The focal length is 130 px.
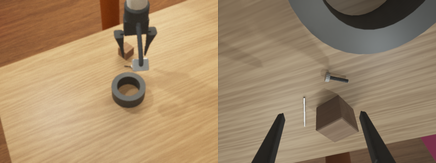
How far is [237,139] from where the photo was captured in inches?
9.94

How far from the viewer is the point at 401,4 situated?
0.331ft

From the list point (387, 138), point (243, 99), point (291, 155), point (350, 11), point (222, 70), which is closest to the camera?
point (350, 11)

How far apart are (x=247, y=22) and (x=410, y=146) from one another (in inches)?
81.29

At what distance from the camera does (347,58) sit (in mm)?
158

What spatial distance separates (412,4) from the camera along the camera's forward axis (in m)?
0.09

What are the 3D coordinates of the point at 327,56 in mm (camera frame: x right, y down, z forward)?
(0, -29, 156)

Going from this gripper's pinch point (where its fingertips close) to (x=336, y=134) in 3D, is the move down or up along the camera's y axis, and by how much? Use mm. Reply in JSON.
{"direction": "down", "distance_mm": 41}

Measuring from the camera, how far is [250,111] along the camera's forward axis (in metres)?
0.21

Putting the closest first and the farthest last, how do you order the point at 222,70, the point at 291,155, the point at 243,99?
the point at 222,70
the point at 243,99
the point at 291,155

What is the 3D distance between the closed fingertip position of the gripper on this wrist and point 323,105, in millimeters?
73

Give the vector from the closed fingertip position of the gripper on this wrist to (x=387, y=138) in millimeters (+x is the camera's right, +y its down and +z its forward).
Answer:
(130, 87, 150)

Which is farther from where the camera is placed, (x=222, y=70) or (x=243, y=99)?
(x=243, y=99)

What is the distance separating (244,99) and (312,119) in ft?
0.35

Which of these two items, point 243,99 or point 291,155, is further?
point 291,155

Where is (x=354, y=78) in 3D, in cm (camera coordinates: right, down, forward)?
(3.6, -0.4, 17.7)

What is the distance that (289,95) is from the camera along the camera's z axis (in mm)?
191

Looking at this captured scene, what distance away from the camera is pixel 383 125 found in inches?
9.66

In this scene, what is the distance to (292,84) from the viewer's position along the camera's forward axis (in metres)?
0.18

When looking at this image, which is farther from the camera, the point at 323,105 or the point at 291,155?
the point at 291,155

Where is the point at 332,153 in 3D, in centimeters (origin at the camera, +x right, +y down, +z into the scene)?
(1.1, 16.4, 30.4)

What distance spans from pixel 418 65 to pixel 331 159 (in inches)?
15.85

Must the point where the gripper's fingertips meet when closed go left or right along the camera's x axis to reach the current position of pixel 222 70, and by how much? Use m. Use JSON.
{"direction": "left", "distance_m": 0.122}

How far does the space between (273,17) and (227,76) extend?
10.0 centimetres

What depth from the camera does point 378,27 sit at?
9.4 centimetres

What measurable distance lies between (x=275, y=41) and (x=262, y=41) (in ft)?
0.04

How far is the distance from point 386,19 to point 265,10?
107 mm
